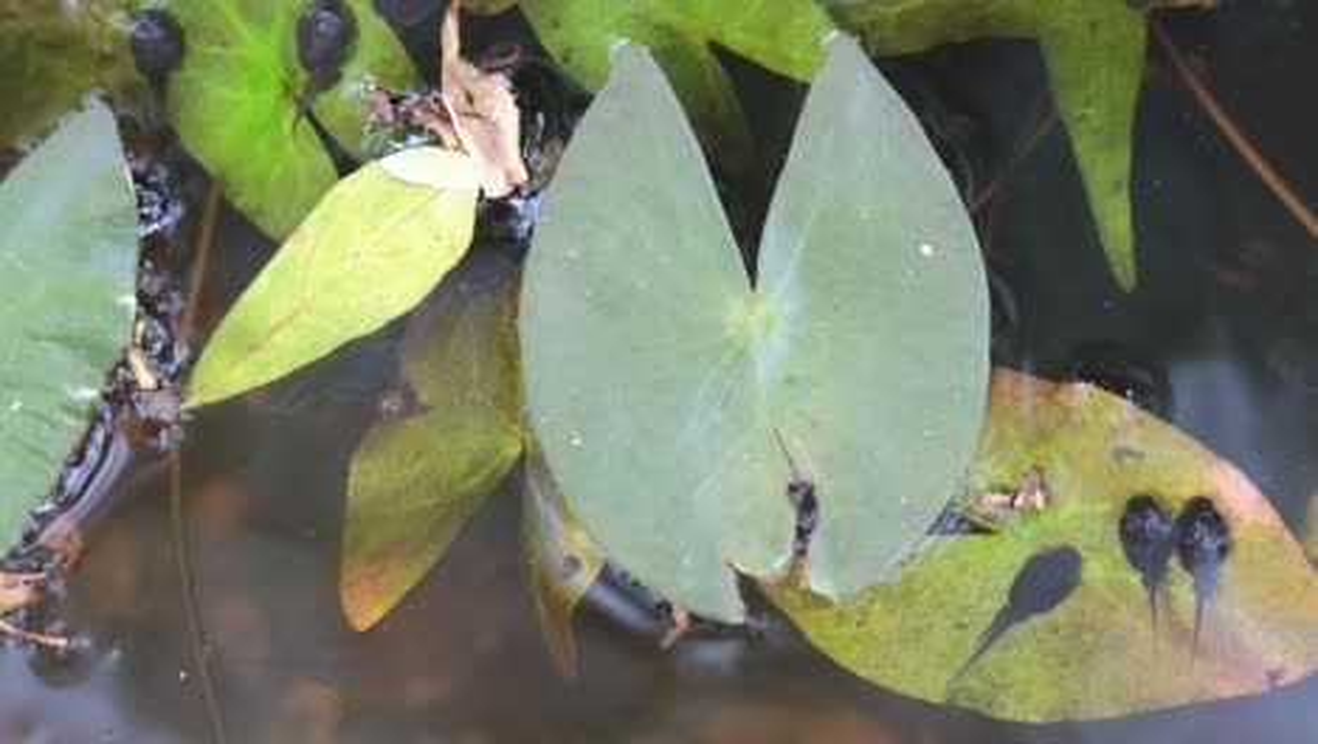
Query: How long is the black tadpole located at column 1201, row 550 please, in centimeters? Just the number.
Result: 2.4
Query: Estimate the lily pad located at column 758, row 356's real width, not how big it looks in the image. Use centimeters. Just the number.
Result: 6.5
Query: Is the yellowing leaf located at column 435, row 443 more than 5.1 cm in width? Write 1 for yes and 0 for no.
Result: 0
